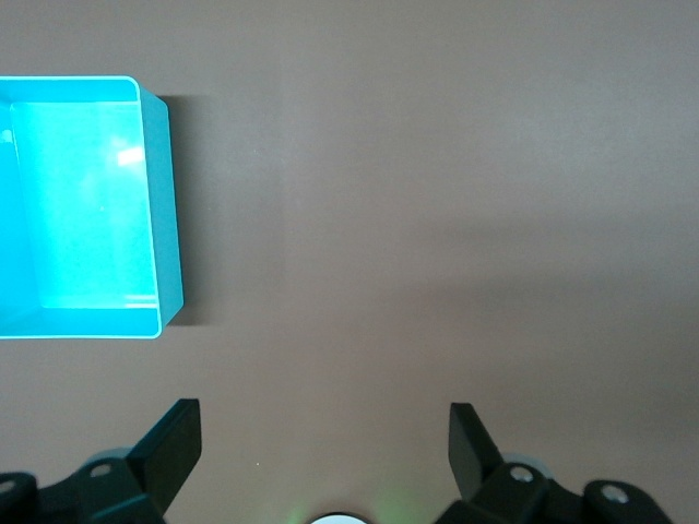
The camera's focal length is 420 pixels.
From where this photo was taken, how far away is pixel (x=663, y=361)?
(A) 198.4 cm
(B) 66.4 cm
(C) 342.9 cm
(D) 114.8 cm
=> (B)
Where along the depth axis is pixel (x=617, y=151), counting from the camera?
(A) 98.0 cm
(B) 60.1 cm
=> (B)
So how far away from us is pixel (x=524, y=23) in this picture?
(A) 440.1 cm
(B) 112.3 cm
(C) 56.7 cm
(D) 222.3 cm
=> (C)
Quick sanity check: pixel (x=675, y=186) more than 120 cm out from the camera?
(A) Yes
(B) No
=> (B)
what is distance of pixel (x=629, y=168) to the camera
(A) 38.0 cm
(B) 60.6 cm
=> (B)
For this image, determine the depth of pixel (x=96, y=218).
(A) 62.3 cm
(B) 34.0 cm
(C) 114.1 cm
=> (A)
Pixel (x=629, y=168) to pixel (x=617, y=151), how far?
(A) 6.8 cm
(B) 3.2 cm
=> (B)
